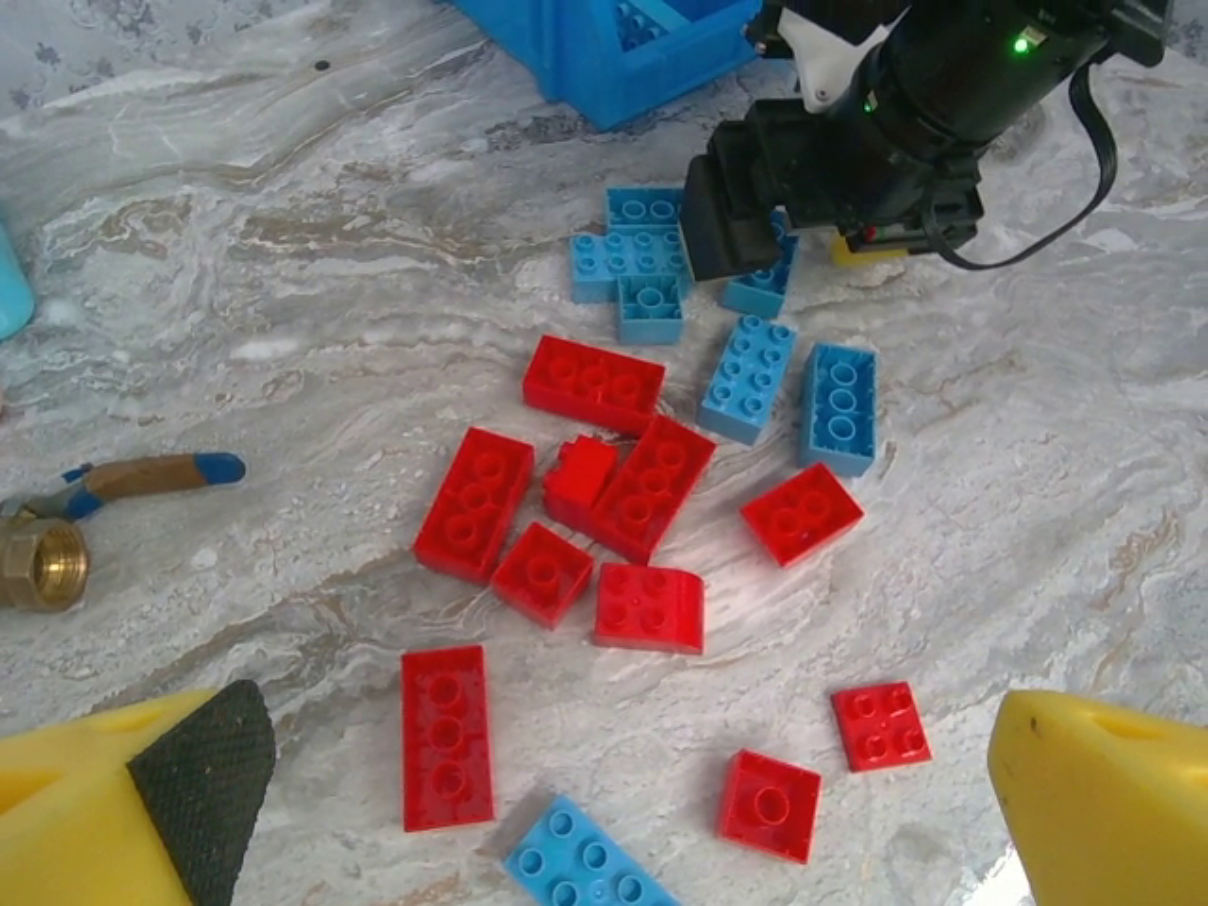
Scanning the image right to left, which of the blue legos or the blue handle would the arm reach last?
the blue handle

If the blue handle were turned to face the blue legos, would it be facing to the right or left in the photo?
right

